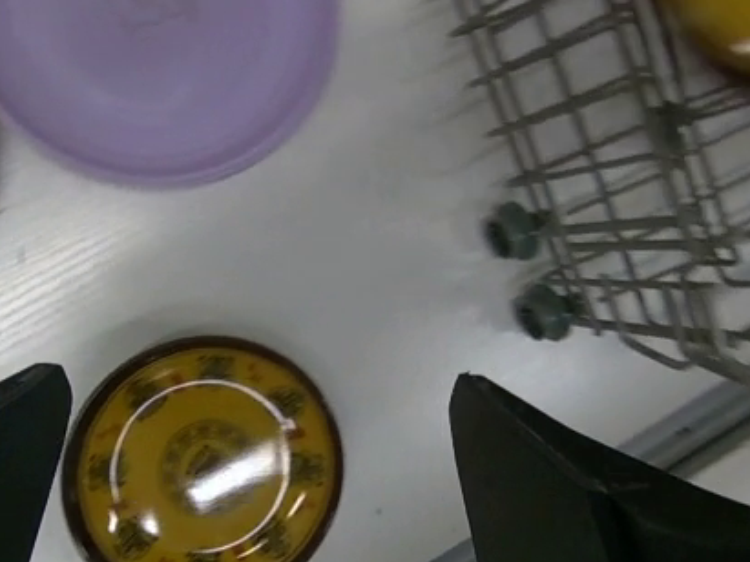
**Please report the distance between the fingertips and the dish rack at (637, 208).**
15.2 inches

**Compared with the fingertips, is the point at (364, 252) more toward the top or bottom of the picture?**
top

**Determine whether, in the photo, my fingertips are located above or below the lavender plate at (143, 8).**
below

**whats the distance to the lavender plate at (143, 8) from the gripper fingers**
11.6 inches

